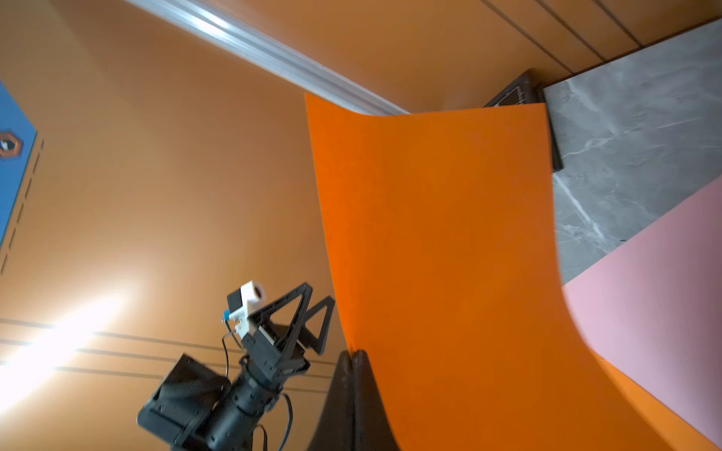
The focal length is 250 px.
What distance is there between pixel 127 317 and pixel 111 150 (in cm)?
31.5

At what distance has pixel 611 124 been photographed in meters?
0.305

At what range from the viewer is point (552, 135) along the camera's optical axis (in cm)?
36.4

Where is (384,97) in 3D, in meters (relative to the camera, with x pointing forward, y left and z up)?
(0.626, -0.078, 0.284)

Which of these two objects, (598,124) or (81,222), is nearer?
(598,124)

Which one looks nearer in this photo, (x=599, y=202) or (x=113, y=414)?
(x=599, y=202)

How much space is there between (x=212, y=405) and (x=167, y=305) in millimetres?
338

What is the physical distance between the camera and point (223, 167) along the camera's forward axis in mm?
557

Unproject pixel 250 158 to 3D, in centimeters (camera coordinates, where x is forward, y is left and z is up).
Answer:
(57.3, 23.3, 13.1)

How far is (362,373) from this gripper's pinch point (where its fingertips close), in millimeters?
17

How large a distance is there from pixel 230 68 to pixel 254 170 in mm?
207

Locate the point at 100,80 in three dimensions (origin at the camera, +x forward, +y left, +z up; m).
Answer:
(0.475, 0.476, 0.246)

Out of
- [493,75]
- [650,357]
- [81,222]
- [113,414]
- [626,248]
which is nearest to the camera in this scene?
[650,357]

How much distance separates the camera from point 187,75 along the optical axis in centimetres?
52.0

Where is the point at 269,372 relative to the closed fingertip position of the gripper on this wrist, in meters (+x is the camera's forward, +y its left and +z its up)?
(0.200, 0.099, -0.116)

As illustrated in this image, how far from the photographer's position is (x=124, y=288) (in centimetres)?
51.4

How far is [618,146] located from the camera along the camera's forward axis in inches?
11.49

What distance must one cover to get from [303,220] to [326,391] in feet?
1.433

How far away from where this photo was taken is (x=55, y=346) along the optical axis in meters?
0.485

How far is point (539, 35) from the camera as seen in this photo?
1.128 ft

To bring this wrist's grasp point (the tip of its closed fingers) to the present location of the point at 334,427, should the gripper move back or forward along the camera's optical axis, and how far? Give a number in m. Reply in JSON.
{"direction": "back", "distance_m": 0.034}

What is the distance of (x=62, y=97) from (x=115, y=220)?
0.222m

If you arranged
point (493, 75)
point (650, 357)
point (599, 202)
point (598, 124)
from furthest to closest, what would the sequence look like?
point (493, 75)
point (598, 124)
point (599, 202)
point (650, 357)

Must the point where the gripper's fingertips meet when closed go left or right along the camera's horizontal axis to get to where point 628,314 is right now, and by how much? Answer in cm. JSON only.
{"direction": "right", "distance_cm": 26.9}

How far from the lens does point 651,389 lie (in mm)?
221

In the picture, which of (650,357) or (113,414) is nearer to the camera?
(650,357)

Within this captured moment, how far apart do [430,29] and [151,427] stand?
0.608m
